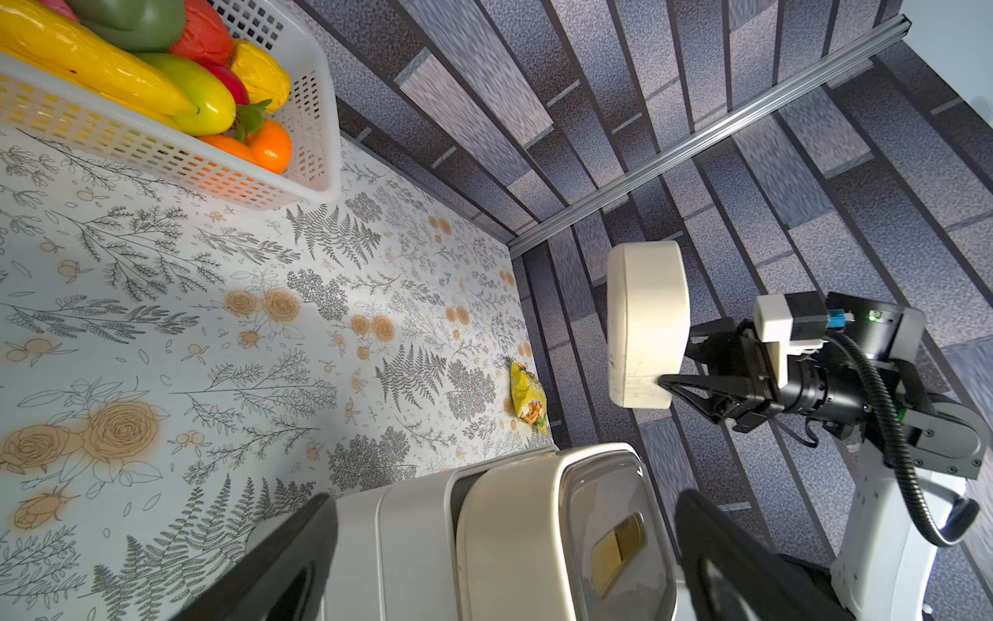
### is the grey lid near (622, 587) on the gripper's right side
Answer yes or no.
yes

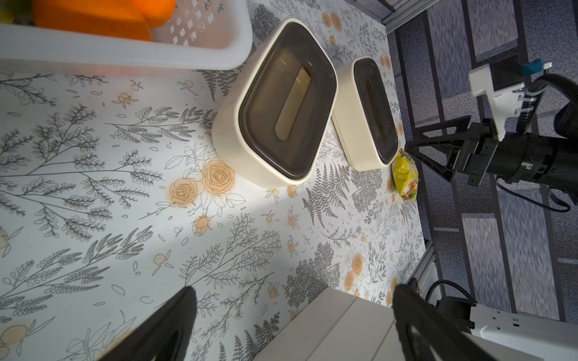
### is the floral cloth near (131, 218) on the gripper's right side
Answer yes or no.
no

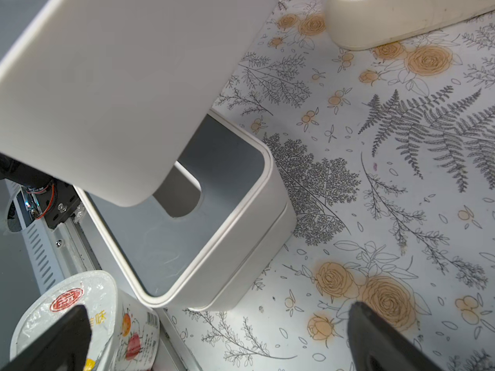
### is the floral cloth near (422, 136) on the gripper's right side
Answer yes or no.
yes

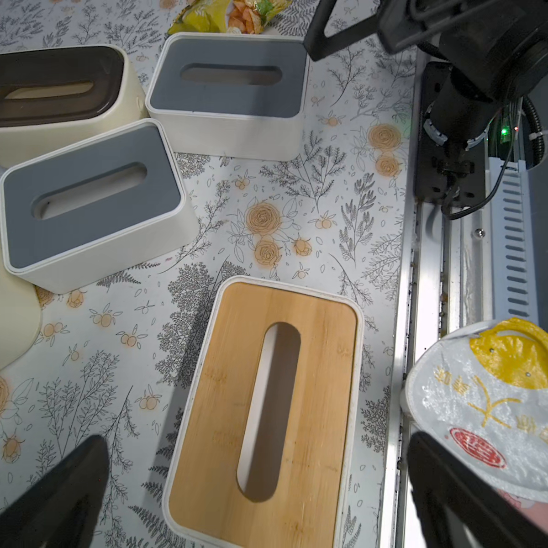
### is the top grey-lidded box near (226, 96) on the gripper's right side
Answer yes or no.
no

